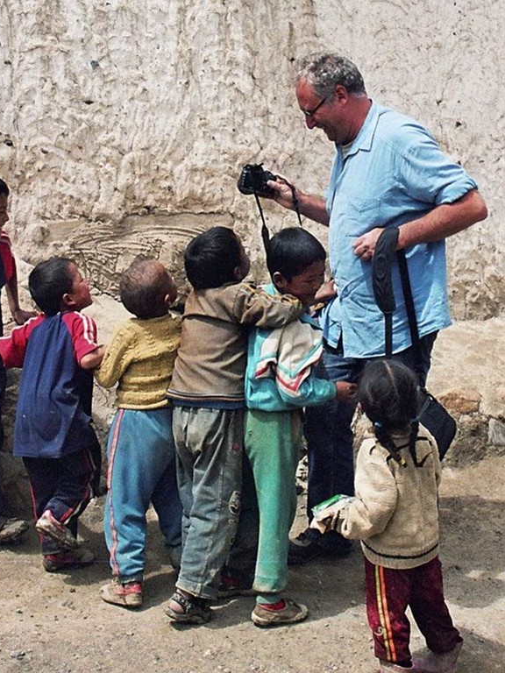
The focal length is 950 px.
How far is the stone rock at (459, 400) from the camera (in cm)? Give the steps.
Edge pixels: (438, 398), (480, 398)
Physical size: about 20.7 cm
Size in the image = 480 - 438 = 42 px
Depth = focal length * physical size / size in the image = 950 * 20.7 / 42 = 468.2 cm
